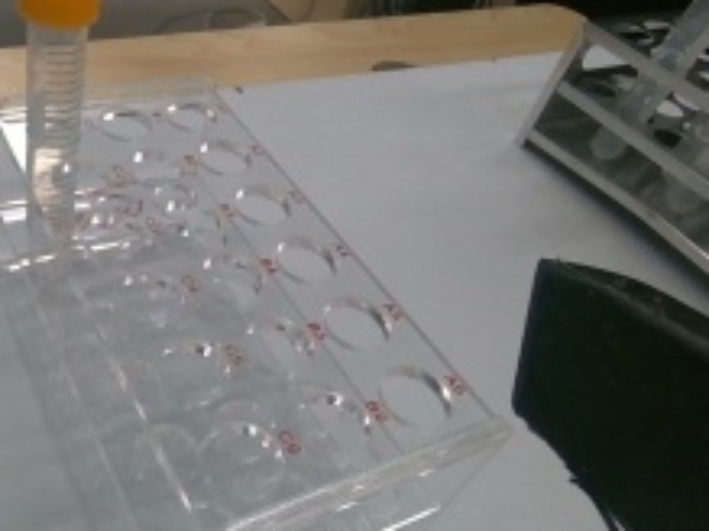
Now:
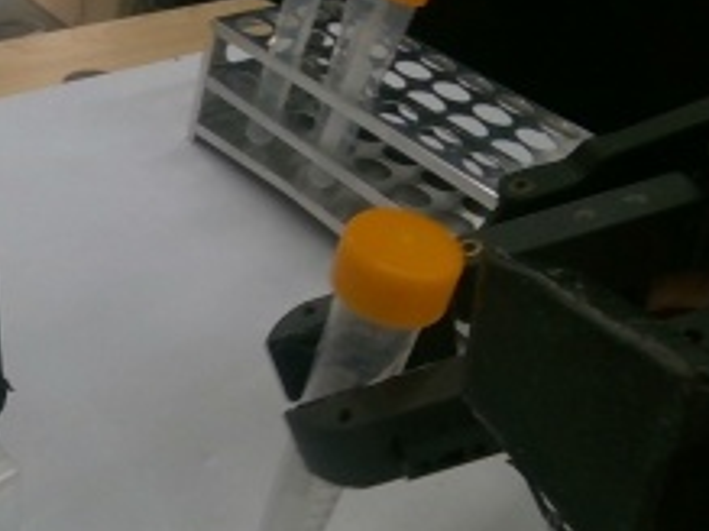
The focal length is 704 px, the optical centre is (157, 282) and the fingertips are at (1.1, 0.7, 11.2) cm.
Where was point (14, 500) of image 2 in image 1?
[479, 462]
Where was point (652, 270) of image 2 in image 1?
out of view
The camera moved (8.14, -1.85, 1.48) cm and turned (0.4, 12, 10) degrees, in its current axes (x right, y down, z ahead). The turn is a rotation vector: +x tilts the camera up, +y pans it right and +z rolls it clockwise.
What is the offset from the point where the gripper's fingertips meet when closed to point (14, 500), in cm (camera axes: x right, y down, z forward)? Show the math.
Match in image 1: (479, 462)
Lens distortion: small
Without the rotation = (479, 462) rotated by (-0.4, -12, -10) degrees = (339, 412)
Disparity in x = 339 - 14 = 325 px
Pixels from centre = 339 - 157 = 182 px
Depth = (focal length * move right - pixels from centre * move ahead) / disparity = (704 * 8.14 - 182 * 1.48) / 325 = (5730.56 - 269.36) / 325 = 5461.2 / 325 = 16.8 cm
Right of the camera = (x - centre x) * depth / focal length = (14 - 157) * 16.8 / 704 = -3.4 cm
Down from the camera = (y - centre y) * depth / focal length = (500 - 282) * 16.8 / 704 = 5.2 cm
From the fingertips = (right, down, depth) - fingertips = (-3.4, 5.2, 16.8) - (1.1, 0.7, 11.2) = (-4.5, 4.5, 5.6) cm
Is that point where the fingertips would close? no
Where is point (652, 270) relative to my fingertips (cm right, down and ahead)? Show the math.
Match in image 1: out of view, so can't triangulate
Depth ~ 15.3 cm
Right of the camera = (x - centre x) * depth / focal length = (652 - 157) * 15.3 / 704 = 10.8 cm
Down from the camera = (y - centre y) * depth / focal length = (270 - 282) * 15.3 / 704 = -0.3 cm
From the fingertips = (right, down, depth) - fingertips = (10.8, -0.3, 15.3) - (1.1, 0.7, 11.2) = (9.7, -1.0, 4.1) cm
Is that point where the fingertips would close? no
